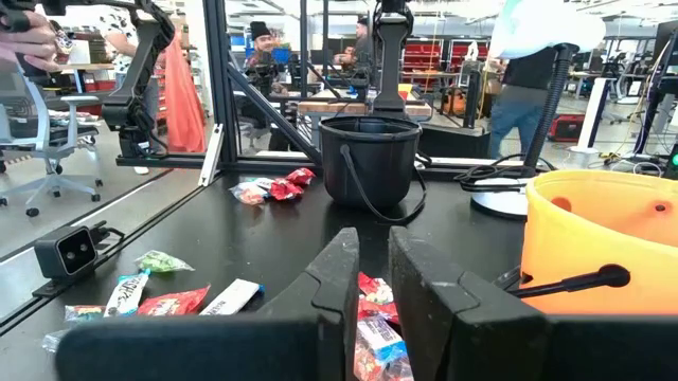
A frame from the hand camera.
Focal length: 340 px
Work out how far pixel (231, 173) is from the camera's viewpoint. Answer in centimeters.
75.5 cm
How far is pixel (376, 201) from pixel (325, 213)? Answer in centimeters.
8.5 cm
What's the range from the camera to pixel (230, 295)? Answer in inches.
13.6 in
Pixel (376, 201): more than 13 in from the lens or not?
yes
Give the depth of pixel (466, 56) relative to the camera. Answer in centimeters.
471.2 cm
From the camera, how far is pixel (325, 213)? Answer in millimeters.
566 mm
